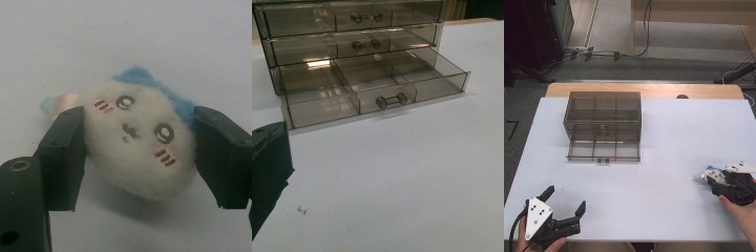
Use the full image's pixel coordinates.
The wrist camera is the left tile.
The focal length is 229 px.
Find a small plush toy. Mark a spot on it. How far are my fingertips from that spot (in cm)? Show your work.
Where the fingertips would meet: at (140, 139), depth ~ 11.2 cm
Small plush toy: at (139, 143), depth ~ 9.1 cm
Forward = object depth - fingertip depth = 9.1 - 11.2 = -2.1 cm
Right of the fingertips ~ -0.2 cm
Down from the fingertips ~ 0.0 cm
Total distance = sqrt(forward**2 + right**2 + down**2) = sqrt((-2.1)**2 + (-0.2)**2 + 0.0**2) = 2.1 cm
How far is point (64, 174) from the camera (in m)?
0.072
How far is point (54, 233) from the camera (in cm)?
11.8
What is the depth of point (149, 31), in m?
0.175
